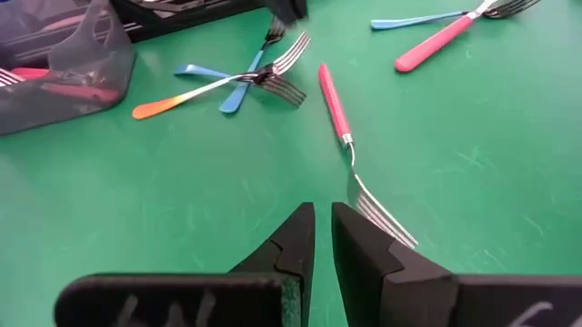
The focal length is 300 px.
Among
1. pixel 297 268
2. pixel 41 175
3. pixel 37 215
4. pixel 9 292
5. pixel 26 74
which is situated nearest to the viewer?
pixel 297 268

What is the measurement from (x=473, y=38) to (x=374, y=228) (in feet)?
1.01

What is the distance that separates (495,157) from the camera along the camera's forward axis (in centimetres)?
22.0

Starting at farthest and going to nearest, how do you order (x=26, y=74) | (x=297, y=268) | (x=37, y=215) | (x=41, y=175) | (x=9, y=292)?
1. (x=26, y=74)
2. (x=41, y=175)
3. (x=37, y=215)
4. (x=9, y=292)
5. (x=297, y=268)

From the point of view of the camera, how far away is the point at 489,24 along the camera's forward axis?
0.31 metres

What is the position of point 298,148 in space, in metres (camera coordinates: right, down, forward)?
(0.003, -0.015, 0.256)

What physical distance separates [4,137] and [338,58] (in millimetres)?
391

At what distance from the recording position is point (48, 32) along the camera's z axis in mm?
380

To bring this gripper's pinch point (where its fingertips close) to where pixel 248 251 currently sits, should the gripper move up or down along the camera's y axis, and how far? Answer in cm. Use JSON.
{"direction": "down", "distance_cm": 4.2}

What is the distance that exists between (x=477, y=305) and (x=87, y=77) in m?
0.37

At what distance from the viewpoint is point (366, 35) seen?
0.33 meters

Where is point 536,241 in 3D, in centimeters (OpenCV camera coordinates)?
(15.0, 4.7, 18.2)

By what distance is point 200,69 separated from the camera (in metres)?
0.34

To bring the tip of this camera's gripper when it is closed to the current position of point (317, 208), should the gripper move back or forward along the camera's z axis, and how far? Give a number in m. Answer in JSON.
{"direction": "forward", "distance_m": 0.111}

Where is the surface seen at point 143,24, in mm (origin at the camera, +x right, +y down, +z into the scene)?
(-208, -192, 399)

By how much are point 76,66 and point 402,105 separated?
1.045ft

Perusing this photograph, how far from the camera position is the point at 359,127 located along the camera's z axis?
0.26 meters

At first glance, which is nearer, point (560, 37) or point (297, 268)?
point (297, 268)

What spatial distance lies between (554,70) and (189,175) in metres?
0.33

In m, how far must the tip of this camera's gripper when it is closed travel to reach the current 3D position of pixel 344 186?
0.12

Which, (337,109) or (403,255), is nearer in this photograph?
(403,255)

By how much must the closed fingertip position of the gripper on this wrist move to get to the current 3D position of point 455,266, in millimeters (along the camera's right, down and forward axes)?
(88, 44, 73)

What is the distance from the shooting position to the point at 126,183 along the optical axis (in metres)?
0.27

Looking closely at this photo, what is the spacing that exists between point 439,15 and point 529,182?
21.4 centimetres

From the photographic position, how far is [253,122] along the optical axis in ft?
0.93

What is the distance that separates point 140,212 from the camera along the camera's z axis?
0.805ft

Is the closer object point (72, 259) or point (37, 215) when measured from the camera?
point (72, 259)
